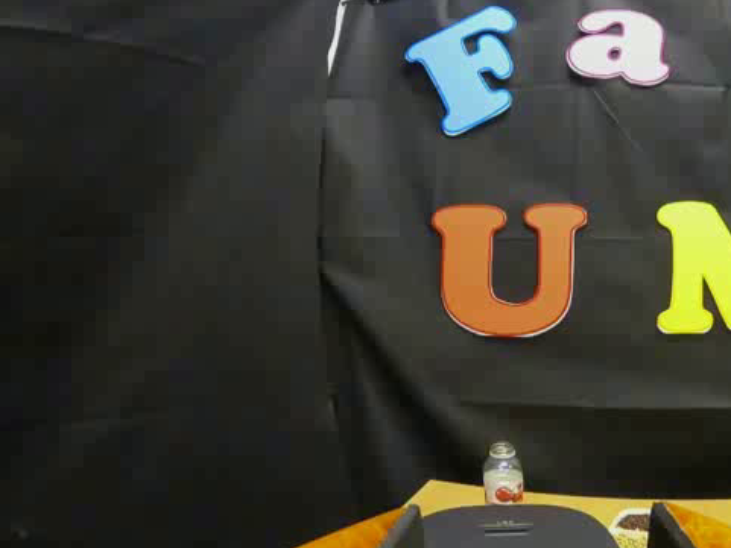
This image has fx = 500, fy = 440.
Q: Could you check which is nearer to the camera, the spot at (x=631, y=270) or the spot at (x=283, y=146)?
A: It looks like the spot at (x=631, y=270) is nearer.
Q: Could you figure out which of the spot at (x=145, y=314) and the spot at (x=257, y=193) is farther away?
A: The spot at (x=257, y=193) is further.
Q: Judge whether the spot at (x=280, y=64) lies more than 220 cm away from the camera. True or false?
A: False.
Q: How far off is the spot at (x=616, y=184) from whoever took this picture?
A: Approximately 85.4 cm.
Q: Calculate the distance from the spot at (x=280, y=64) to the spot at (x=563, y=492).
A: Estimated: 119.2 cm.
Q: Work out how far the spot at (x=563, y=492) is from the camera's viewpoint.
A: 83.6 cm from the camera.
